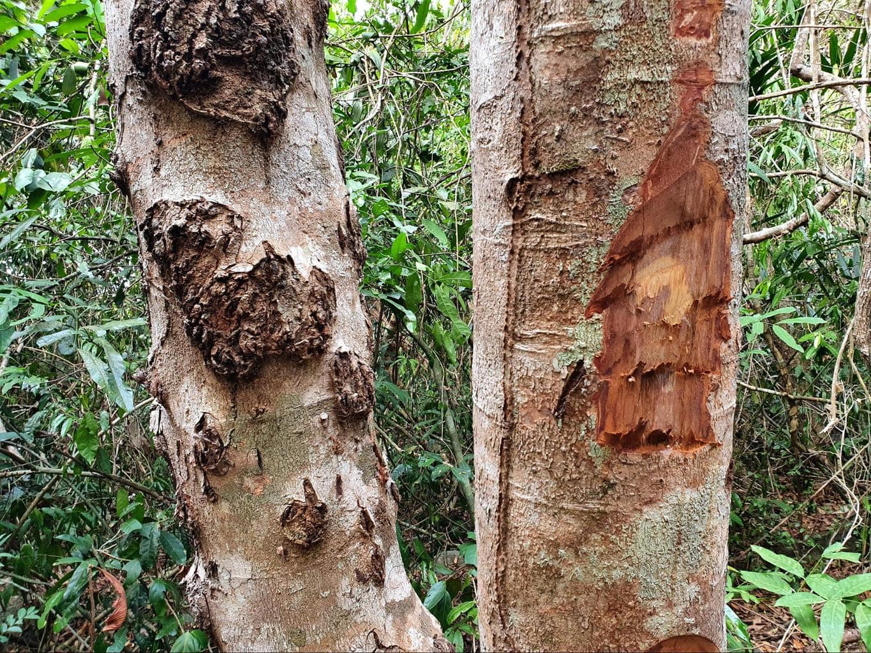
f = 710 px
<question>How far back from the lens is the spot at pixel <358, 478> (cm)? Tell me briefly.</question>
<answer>72.1cm.</answer>
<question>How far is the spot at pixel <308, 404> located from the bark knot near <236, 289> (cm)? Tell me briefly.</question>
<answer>It comes to 13.0cm.</answer>
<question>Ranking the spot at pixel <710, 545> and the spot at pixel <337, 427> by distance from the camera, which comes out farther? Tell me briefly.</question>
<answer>I think the spot at pixel <337, 427>.</answer>
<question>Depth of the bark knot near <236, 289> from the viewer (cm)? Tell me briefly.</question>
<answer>Roughly 66.1cm.</answer>
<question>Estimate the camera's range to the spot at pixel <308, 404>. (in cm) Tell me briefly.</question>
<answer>The depth is 69.0cm.</answer>
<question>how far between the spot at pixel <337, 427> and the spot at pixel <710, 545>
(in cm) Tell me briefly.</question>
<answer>roughly 35.7cm</answer>
